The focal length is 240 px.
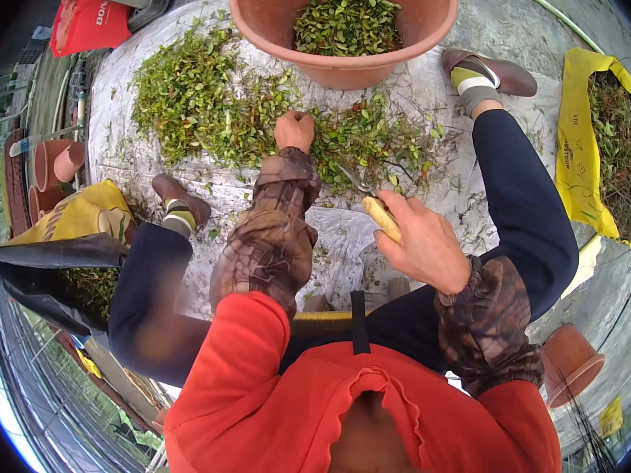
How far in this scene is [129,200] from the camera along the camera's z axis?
74.3cm

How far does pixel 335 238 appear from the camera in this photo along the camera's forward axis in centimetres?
56.7

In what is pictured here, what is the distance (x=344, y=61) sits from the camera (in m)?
0.210

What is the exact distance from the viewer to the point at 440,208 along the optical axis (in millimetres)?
487

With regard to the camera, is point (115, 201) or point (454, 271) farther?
point (115, 201)

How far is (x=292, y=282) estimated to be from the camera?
0.335 meters

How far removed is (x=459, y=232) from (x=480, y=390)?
1.223 ft

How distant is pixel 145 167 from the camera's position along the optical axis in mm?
616

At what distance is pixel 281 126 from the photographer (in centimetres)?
39.4

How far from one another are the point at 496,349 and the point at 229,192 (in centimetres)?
62.8

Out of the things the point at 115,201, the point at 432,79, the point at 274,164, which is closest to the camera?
the point at 274,164

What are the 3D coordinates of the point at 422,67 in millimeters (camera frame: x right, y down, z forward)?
(220, -357, 381)

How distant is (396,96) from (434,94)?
0.287 ft

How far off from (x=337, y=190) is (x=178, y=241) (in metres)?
0.376

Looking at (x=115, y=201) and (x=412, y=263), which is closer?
(x=412, y=263)

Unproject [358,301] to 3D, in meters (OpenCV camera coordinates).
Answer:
(0.077, 0.117, 0.418)

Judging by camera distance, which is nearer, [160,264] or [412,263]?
[412,263]

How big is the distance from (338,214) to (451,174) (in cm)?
26.9

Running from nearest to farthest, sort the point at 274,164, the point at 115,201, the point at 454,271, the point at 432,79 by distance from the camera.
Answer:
the point at 454,271
the point at 274,164
the point at 432,79
the point at 115,201

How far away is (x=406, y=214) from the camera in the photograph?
24.3 centimetres

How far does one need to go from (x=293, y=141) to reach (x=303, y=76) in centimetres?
19.8

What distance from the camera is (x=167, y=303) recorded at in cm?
37.6

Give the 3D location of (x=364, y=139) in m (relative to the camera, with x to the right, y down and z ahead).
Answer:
(0.097, -0.195, 0.450)
